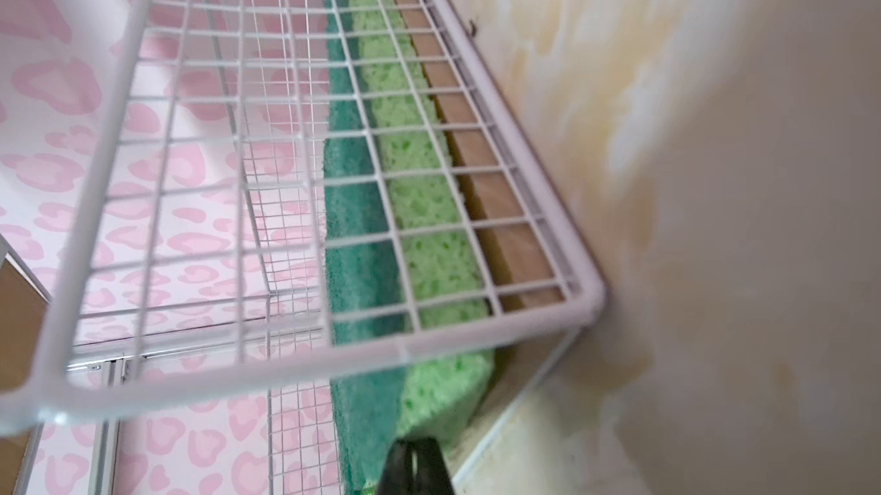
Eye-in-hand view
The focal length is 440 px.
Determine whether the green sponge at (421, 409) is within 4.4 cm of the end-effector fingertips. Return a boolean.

true

